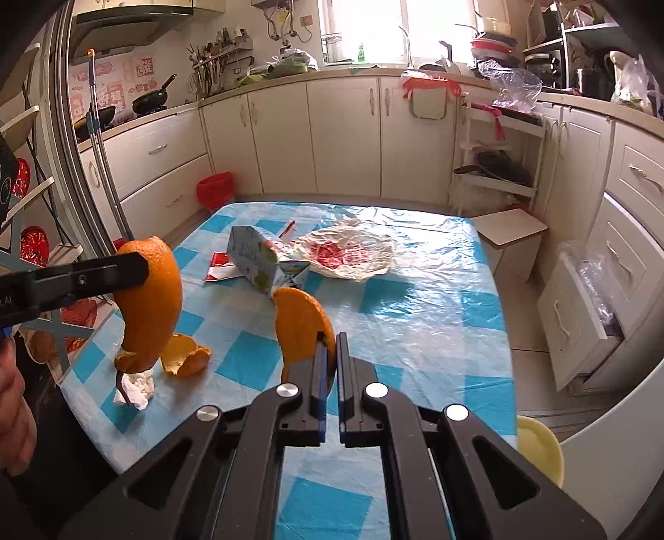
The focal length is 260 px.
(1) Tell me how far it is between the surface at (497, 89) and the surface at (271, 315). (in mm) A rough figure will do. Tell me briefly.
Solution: It comes to 1209 mm.
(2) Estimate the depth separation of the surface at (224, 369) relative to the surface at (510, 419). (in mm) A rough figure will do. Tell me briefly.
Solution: Something like 70 mm.
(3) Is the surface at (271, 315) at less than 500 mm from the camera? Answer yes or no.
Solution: yes
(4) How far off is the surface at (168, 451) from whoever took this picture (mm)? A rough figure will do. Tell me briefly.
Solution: About 44 mm from the camera.
